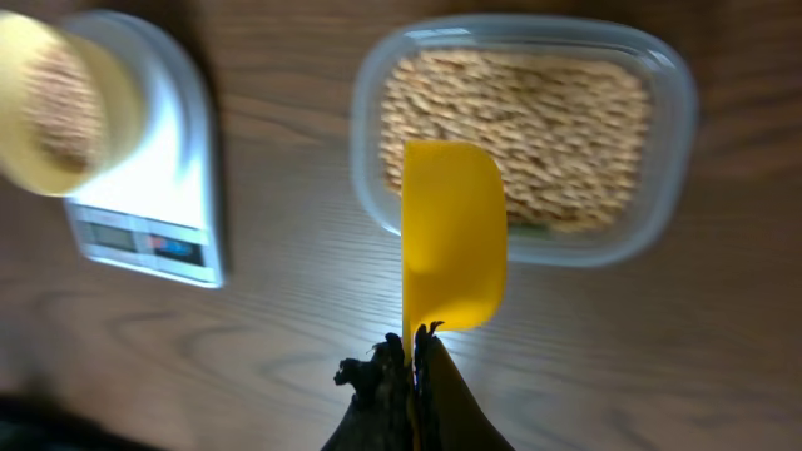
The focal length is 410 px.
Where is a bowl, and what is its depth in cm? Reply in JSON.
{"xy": [31, 168], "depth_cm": 30.1}
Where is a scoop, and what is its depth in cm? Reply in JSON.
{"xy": [453, 188], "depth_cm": 10.7}
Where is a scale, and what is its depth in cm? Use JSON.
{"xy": [143, 211], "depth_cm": 35.0}
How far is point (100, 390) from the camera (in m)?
0.484
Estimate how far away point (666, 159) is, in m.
0.189
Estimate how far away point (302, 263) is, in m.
0.346
